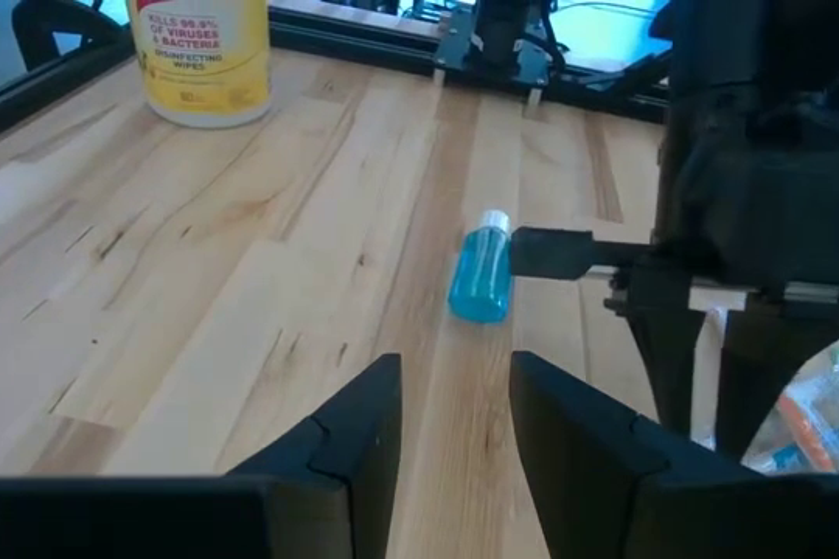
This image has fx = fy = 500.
Measured from the fingertips, the small teal-blue bottle seen at (482,278) is 8in away.
